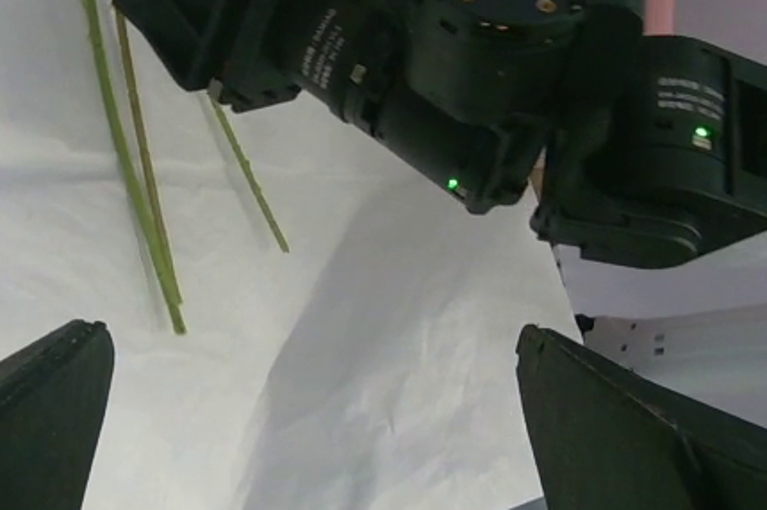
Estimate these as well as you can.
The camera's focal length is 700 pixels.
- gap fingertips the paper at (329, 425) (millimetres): 312
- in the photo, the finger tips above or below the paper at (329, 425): above
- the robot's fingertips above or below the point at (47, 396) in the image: above
